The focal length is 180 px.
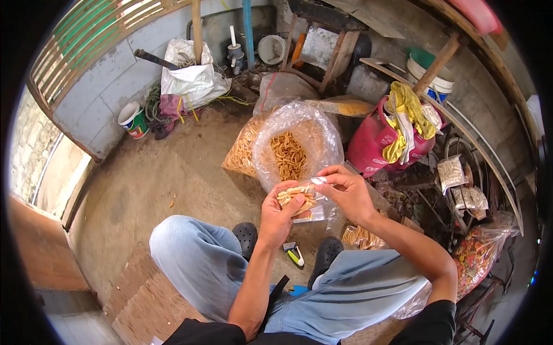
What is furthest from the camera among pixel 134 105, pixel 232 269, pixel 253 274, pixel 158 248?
pixel 134 105

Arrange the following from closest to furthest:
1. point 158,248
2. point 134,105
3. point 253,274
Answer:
1. point 158,248
2. point 253,274
3. point 134,105

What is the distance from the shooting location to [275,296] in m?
0.432

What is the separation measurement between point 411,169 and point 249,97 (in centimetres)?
117.7

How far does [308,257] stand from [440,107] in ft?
3.100

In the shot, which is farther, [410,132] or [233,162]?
[233,162]

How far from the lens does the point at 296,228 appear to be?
2.466 ft

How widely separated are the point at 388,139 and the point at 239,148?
0.588 m

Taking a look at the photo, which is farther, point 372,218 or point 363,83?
point 363,83

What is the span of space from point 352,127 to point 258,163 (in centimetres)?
58.9

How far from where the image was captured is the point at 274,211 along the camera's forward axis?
1.098 ft

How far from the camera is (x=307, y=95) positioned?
0.818 meters

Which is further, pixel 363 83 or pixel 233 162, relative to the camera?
pixel 363 83

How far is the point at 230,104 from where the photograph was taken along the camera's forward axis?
0.968m

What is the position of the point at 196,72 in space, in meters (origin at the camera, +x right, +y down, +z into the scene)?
(-0.419, -0.540, 0.701)

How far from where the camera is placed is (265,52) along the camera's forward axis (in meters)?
1.134

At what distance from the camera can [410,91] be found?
0.468 metres

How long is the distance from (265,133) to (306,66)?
1.007 meters

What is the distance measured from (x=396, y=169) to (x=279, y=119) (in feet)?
2.483

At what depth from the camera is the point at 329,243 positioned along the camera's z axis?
0.681 meters

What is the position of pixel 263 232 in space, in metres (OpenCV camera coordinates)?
(-0.031, 0.105, 0.334)

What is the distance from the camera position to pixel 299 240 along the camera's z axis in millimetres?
735

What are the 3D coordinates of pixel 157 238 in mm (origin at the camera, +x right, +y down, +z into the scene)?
(-214, 105, 244)
